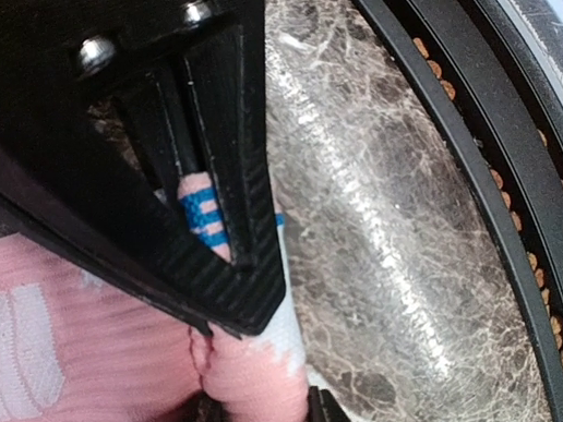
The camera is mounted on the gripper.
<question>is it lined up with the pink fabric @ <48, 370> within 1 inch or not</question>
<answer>no</answer>
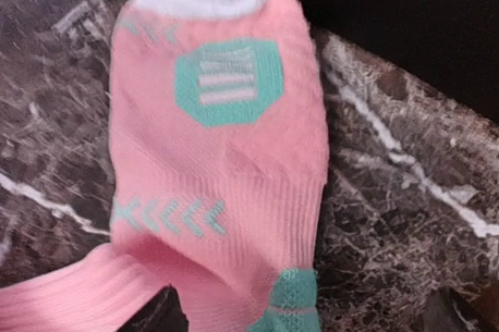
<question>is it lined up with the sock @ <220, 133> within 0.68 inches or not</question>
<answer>no</answer>
